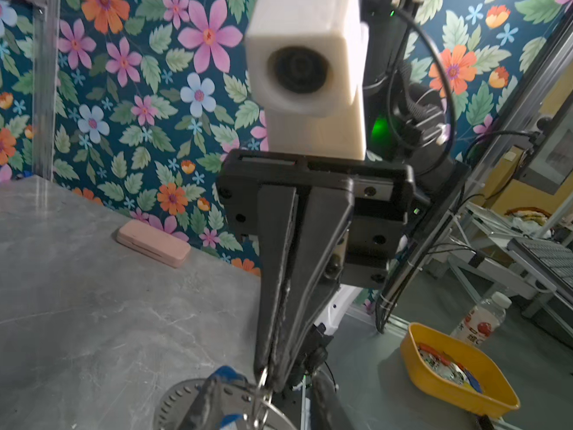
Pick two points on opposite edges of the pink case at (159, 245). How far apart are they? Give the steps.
Physical size ≈ 16.6 cm
Endpoints: (121, 227), (185, 258)
Apparent size = √((185 − 121)² + (258 − 227)²) = 71 px
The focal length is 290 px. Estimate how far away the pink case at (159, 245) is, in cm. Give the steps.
Depth = focal length × physical size ÷ apparent size = 290 × 16.6 ÷ 71 = 67.8 cm
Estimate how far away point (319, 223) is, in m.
0.13
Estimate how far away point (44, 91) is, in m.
0.72
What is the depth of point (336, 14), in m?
0.08
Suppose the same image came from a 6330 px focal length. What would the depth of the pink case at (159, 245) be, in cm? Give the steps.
Depth = focal length × physical size ÷ apparent size = 6330 × 16.6 ÷ 71 = 1480.0 cm
